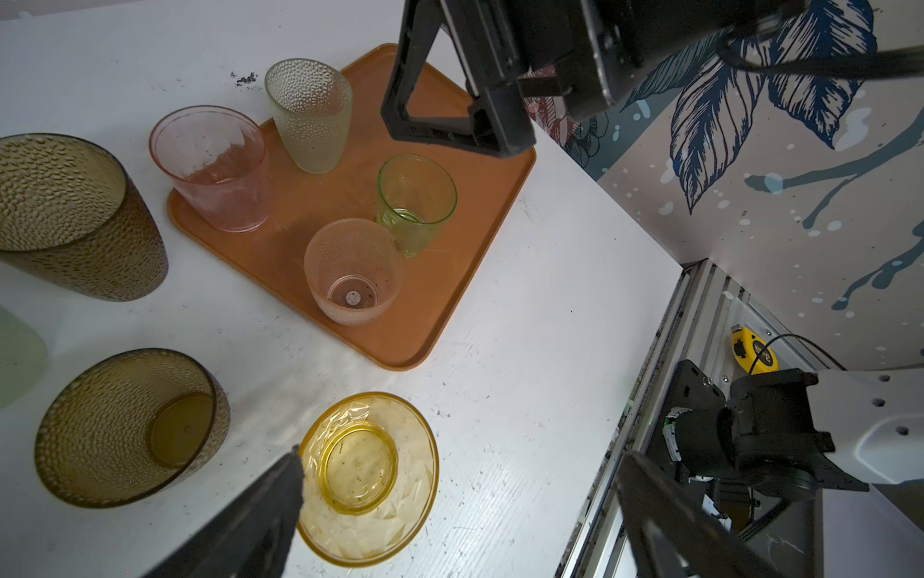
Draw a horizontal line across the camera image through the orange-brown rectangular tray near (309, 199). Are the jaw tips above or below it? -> below
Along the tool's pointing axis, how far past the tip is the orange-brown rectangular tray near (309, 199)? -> 28 centimeters
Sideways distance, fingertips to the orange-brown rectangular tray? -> left 15 centimeters
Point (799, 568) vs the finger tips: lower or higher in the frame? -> lower
